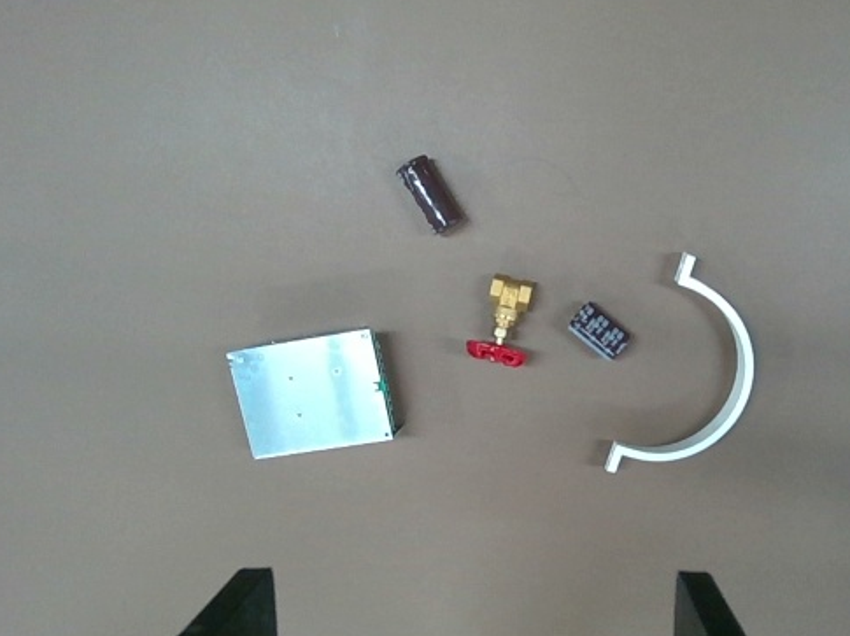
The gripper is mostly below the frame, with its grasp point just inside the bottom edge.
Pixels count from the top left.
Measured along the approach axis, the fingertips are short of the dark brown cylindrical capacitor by 16.0 inches.
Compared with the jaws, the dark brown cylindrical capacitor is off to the left.
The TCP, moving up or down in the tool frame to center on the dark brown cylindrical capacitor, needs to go 6.8 inches up.
